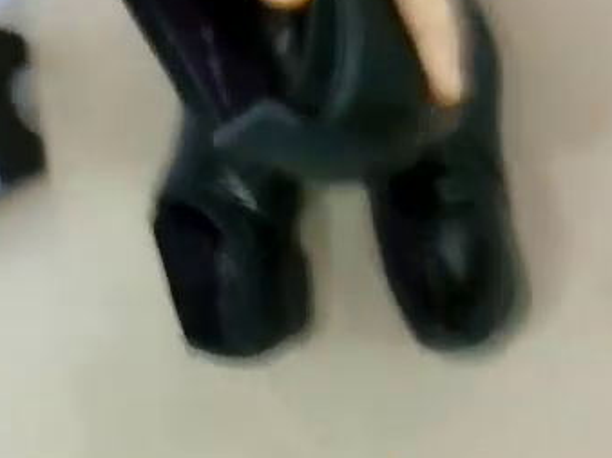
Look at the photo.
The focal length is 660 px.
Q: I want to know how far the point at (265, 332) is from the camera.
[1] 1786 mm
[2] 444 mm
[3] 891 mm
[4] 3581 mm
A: [2]
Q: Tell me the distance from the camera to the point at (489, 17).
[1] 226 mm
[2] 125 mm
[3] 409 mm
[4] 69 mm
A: [3]
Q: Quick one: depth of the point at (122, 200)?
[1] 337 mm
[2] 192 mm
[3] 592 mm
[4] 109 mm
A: [3]
